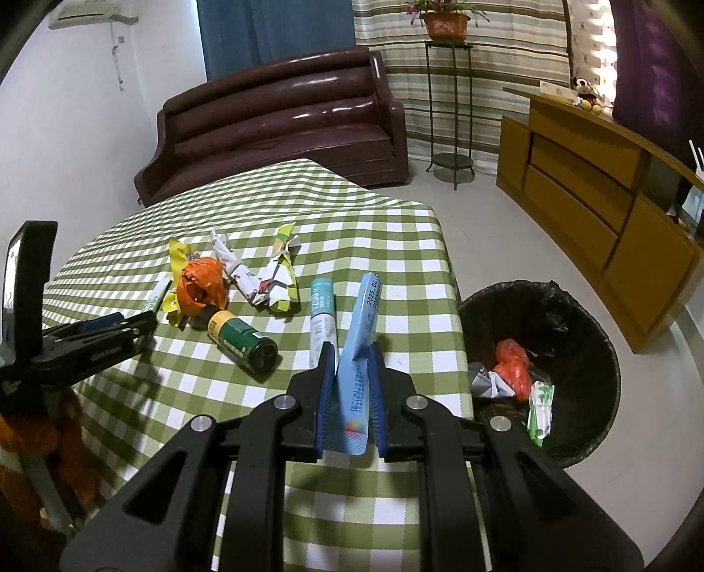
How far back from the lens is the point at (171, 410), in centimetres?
14.1 centimetres
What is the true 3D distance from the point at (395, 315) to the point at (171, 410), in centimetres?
17.1 centimetres
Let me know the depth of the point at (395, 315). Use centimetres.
17.7 centimetres
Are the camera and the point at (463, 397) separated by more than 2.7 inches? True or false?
true
